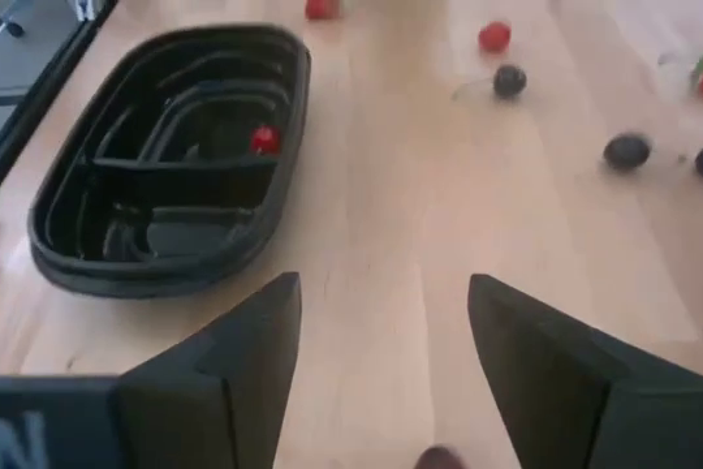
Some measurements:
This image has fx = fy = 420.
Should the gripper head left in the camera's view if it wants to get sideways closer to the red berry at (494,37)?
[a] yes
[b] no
[b]
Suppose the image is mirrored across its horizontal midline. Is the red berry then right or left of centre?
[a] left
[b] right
[b]
